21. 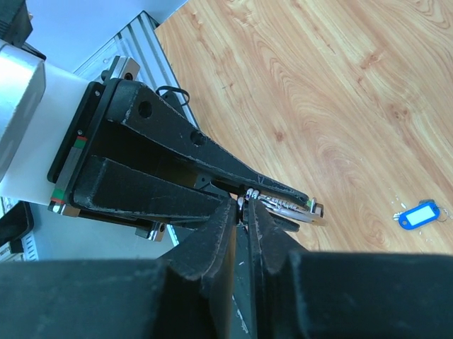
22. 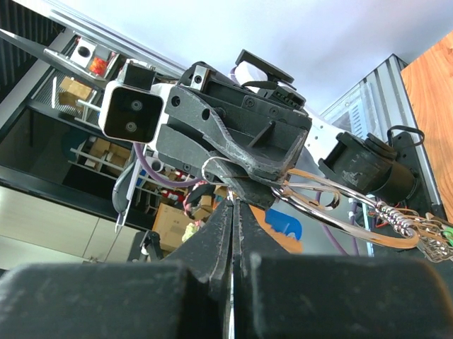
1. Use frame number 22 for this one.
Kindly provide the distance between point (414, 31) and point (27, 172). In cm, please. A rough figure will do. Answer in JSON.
{"answer_cm": 426}
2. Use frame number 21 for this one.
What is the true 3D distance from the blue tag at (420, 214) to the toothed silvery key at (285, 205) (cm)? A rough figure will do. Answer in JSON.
{"answer_cm": 28}
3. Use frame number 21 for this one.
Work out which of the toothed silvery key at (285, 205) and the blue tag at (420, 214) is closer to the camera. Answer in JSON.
{"answer": "toothed silvery key"}
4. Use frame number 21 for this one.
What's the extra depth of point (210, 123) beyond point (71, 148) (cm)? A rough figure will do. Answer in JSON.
{"answer_cm": 40}
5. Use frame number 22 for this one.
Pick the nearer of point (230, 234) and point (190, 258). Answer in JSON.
{"answer": "point (190, 258)"}
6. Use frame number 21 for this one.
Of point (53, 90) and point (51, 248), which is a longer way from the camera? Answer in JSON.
{"answer": "point (51, 248)"}
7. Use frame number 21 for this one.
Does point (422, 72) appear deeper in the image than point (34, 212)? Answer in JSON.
{"answer": false}
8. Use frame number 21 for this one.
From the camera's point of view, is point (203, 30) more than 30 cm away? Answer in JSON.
{"answer": true}
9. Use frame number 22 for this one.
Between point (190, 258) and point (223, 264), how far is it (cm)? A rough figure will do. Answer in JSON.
{"answer_cm": 1}
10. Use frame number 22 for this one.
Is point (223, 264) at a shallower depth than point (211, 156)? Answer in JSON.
{"answer": true}
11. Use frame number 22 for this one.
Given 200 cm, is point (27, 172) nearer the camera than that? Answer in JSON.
{"answer": false}
